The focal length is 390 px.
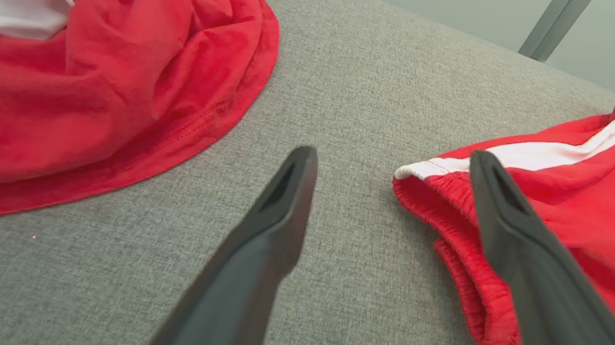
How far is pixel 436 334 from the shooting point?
0.17 m

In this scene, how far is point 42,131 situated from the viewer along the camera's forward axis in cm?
16.2

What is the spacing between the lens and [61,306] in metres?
0.15

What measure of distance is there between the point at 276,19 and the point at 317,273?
0.18m

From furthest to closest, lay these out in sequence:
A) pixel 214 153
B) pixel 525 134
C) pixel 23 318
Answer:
1. pixel 525 134
2. pixel 214 153
3. pixel 23 318

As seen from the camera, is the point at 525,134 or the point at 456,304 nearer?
the point at 456,304

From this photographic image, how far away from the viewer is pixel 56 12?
182mm

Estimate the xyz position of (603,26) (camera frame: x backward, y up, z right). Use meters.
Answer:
(-0.574, 0.256, 0.516)

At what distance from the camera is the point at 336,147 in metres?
0.22

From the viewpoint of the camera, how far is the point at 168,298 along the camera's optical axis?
6.31 inches

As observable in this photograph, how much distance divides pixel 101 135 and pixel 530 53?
713 mm

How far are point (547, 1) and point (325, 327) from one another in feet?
2.18

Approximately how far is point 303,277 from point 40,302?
9.3 cm

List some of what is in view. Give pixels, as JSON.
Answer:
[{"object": "shorts", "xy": [586, 224]}]

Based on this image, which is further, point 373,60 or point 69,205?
point 373,60

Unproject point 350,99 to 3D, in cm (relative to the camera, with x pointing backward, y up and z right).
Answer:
(-24.6, 4.7, 2.7)

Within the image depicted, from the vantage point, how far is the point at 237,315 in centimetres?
7.1

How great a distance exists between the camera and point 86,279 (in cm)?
15.9
